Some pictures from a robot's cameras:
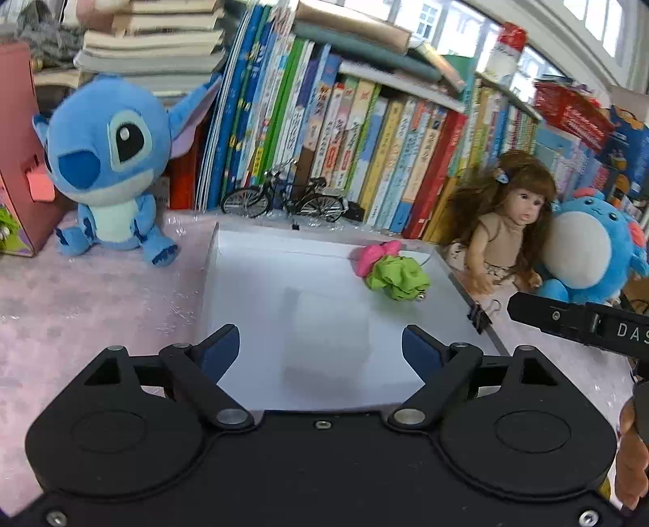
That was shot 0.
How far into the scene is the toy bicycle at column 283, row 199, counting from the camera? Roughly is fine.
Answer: 430mm
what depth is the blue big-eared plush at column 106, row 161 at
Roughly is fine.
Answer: 200mm
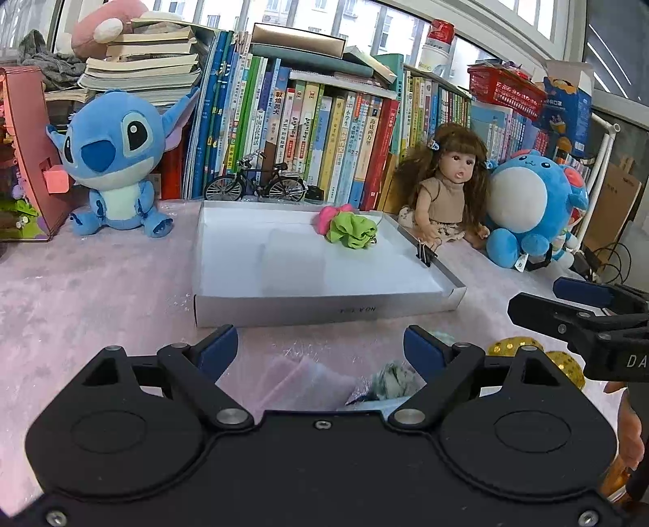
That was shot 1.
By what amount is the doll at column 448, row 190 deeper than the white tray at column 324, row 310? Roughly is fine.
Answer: 240mm
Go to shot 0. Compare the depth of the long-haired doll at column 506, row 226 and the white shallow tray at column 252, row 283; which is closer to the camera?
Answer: The white shallow tray
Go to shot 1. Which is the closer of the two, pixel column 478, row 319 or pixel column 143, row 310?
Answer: Pixel column 143, row 310
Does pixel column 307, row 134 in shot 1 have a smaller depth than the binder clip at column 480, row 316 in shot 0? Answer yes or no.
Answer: No
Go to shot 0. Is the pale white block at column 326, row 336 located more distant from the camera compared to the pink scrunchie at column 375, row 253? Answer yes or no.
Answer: No
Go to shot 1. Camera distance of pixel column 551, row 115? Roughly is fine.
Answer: 626mm
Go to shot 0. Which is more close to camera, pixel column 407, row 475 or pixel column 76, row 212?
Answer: Pixel column 407, row 475
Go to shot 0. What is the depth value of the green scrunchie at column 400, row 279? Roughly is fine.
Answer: 320mm
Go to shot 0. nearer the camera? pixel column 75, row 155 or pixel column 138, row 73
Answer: Pixel column 75, row 155
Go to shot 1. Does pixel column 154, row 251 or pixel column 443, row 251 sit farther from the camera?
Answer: Pixel column 443, row 251
